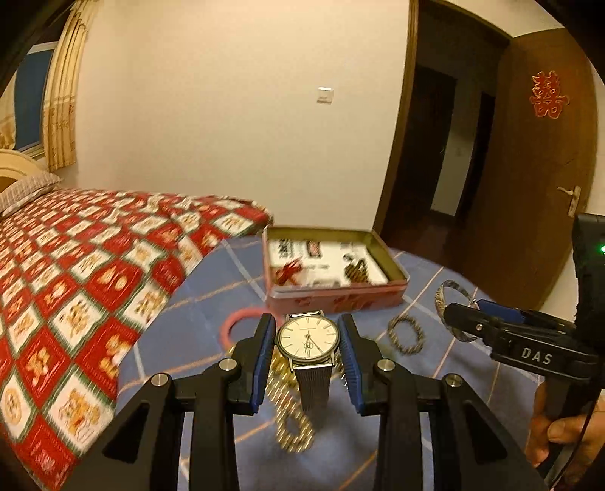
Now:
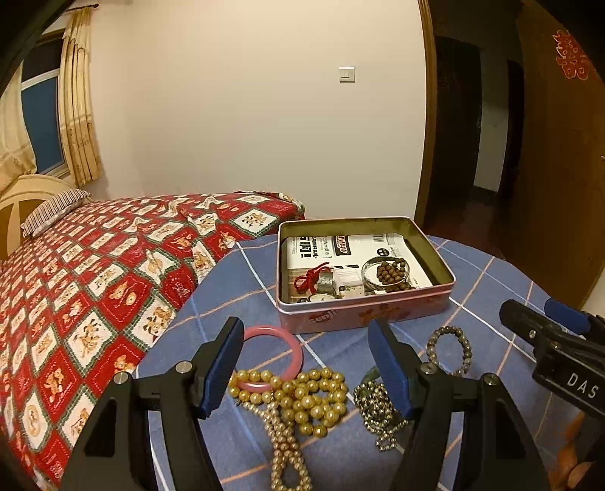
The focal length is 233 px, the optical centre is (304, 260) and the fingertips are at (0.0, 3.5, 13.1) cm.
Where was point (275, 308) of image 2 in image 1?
[262, 294]
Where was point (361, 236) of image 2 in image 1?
[330, 243]
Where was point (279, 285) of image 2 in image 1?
[269, 276]
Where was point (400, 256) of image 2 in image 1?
[362, 261]
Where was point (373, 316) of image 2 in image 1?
[344, 304]
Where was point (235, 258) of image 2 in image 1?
[221, 254]
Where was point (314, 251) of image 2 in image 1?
[291, 252]
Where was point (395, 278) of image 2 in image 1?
[358, 278]
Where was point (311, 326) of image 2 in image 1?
[294, 309]
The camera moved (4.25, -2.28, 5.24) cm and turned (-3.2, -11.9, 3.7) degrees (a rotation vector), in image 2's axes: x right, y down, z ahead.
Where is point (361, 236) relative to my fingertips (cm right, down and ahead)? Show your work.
Match in image 1: (330, 243)
Lens distortion: too large to triangulate
Estimated depth: about 34.7 cm
Right of the camera = (x - centre x) * depth / focal length = (361 - 304) * 34.7 / 233 = 8.5 cm
Down from the camera = (y - centre y) * depth / focal length = (236 - 260) * 34.7 / 233 = -3.6 cm
Offset = (right, down, depth) - fingertips = (8.5, -3.6, 34.7) - (0.0, 3.5, 13.1) = (8.5, -7.1, 21.6) cm
If I closed now, would that point be between the fingertips? no
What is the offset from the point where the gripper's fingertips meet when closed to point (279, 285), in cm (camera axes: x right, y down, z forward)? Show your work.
Match in image 1: (269, 276)
Lens distortion: small
Without the rotation = (269, 276) rotated by (3.2, 11.9, -3.7) degrees = (318, 263)
Disparity in x = 318 - 279 = 39 px
Pixels from centre = 318 - 304 = 14 px
Depth = (focal length * move right - pixels from centre * move ahead) / disparity = (233 * 4.25 - 14 * 5.24) / 39 = (990.25 - 73.36) / 39 = 916.89 / 39 = 23.5 cm
Right of the camera = (x - centre x) * depth / focal length = (279 - 304) * 23.5 / 233 = -2.5 cm
Down from the camera = (y - centre y) * depth / focal length = (285 - 260) * 23.5 / 233 = 2.5 cm
Offset = (right, down, depth) - fingertips = (-2.5, 2.5, 23.5) - (0.0, 3.5, 13.1) = (-2.5, -1.0, 10.4) cm
If I closed now, would that point be between the fingertips? no
